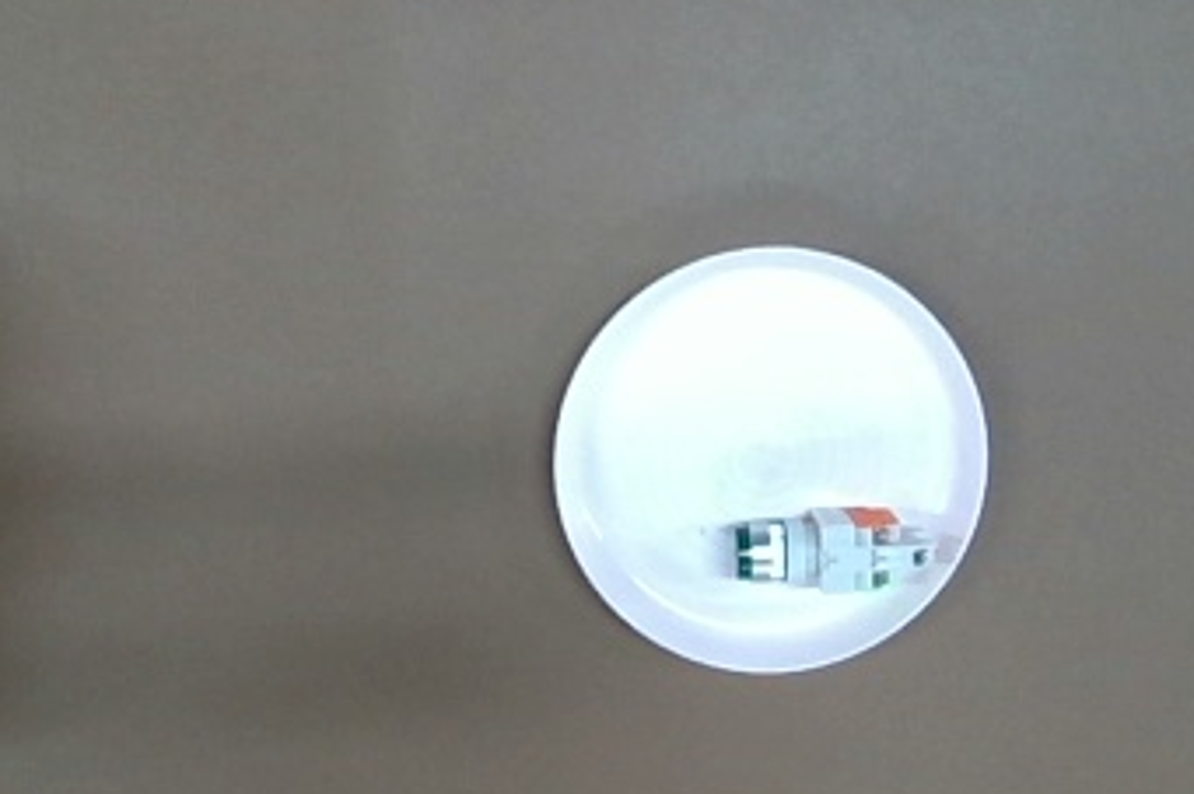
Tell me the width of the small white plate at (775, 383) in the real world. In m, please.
roughly 0.186 m
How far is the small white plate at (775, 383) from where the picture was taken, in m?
roughly 0.589 m
